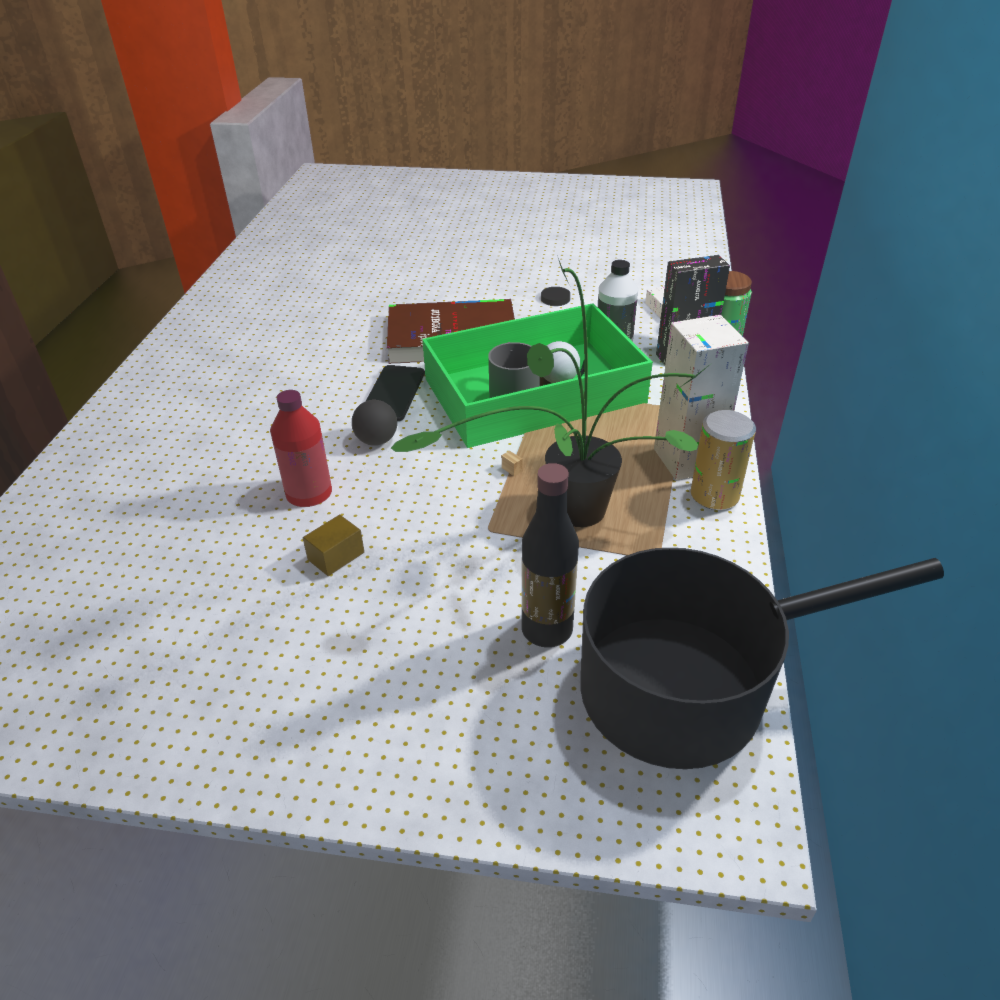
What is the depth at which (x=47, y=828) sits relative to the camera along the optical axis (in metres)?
1.703

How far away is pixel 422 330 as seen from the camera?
1422mm

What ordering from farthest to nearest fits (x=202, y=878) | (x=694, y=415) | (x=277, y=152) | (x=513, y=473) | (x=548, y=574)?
(x=277, y=152) → (x=202, y=878) → (x=513, y=473) → (x=694, y=415) → (x=548, y=574)

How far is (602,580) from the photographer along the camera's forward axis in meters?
0.879

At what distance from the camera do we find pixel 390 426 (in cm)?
119.8

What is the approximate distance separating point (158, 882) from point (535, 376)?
4.030 ft

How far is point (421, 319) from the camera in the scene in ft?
4.759

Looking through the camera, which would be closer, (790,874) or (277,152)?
(790,874)

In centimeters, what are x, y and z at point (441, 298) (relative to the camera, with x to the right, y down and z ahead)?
(-11.0, -38.0, 157.2)

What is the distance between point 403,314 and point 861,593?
92.5cm

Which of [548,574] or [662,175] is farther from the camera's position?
[662,175]

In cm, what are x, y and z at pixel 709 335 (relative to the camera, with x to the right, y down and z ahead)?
(26.4, -20.7, 105.1)

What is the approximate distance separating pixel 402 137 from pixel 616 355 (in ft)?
9.899

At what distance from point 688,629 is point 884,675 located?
0.666 meters

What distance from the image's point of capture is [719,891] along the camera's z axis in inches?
29.04

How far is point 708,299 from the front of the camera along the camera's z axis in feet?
4.327

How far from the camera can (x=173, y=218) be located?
8.440 feet
